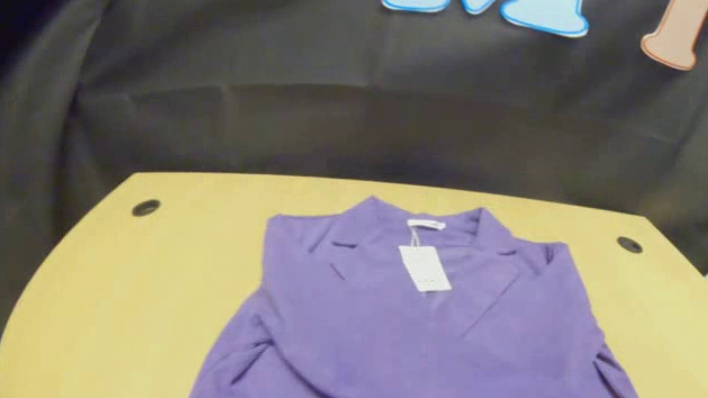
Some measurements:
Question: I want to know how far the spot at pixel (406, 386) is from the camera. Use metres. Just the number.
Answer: 0.27

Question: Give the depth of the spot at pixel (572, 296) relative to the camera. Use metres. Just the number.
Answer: 0.37

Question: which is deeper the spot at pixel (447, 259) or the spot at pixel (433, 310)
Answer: spot at pixel (447, 259)

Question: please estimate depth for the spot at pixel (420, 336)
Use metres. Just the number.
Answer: 0.33

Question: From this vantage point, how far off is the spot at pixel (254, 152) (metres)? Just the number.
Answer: 0.77

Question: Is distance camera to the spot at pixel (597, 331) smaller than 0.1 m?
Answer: no

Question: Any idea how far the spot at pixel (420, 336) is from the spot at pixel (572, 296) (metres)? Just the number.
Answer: 0.21

